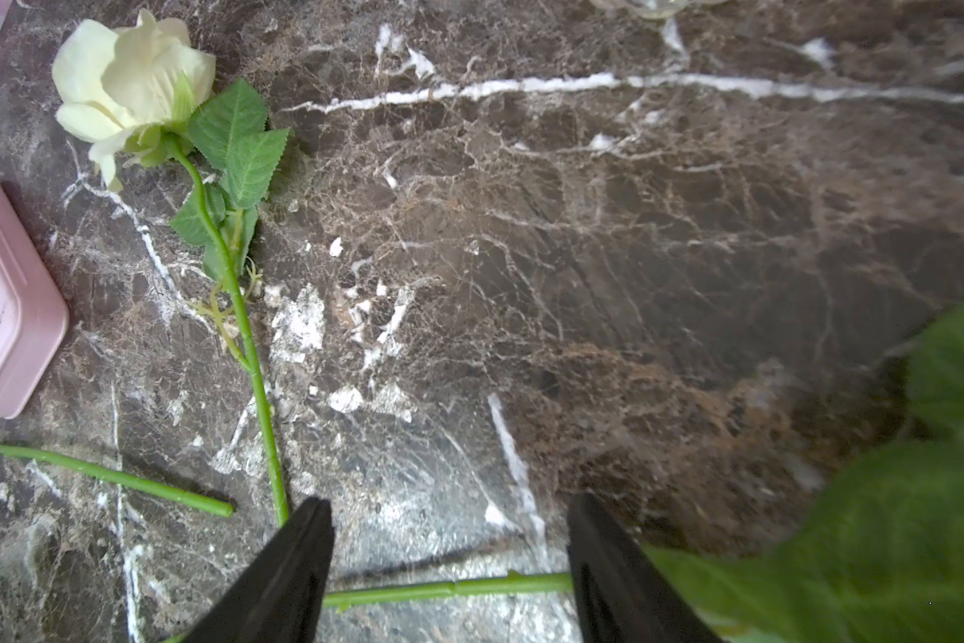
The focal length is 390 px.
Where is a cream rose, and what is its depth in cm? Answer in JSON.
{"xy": [132, 77], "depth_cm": 19.7}
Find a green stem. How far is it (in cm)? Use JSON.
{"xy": [219, 507], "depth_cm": 18.8}
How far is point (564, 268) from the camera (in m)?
0.152
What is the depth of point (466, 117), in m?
0.177
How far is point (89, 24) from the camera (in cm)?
20.3
